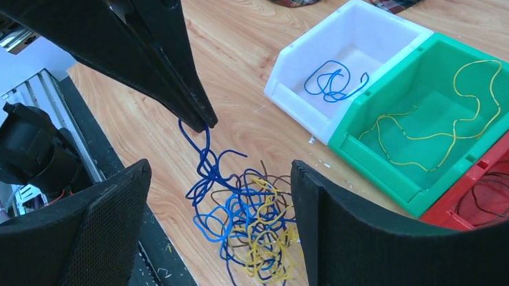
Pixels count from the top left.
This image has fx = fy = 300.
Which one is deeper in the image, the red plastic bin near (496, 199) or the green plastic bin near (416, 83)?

The green plastic bin is further.

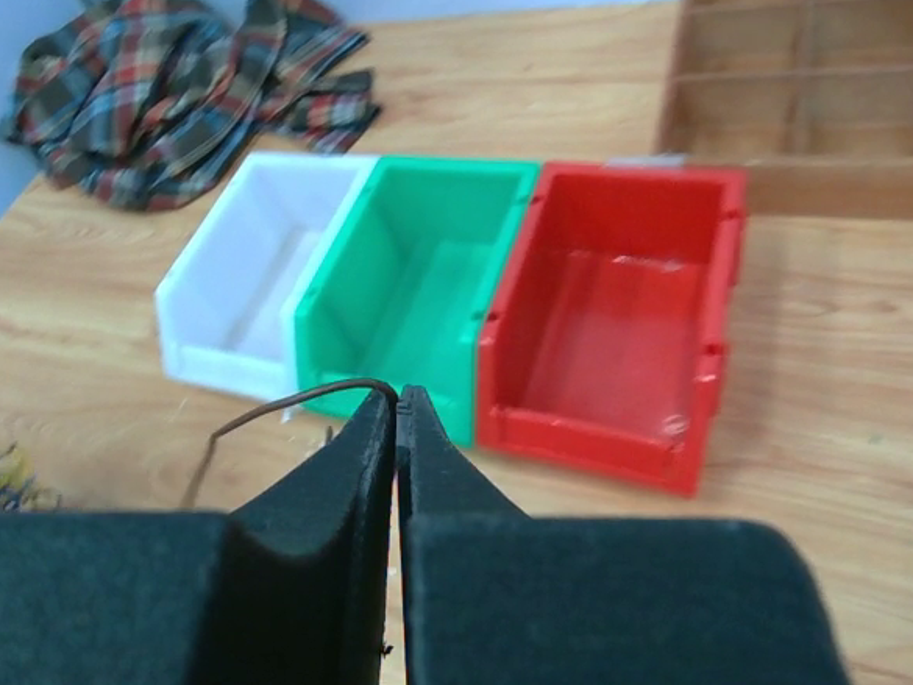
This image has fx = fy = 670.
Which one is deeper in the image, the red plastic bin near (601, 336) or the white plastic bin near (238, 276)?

The white plastic bin is further.

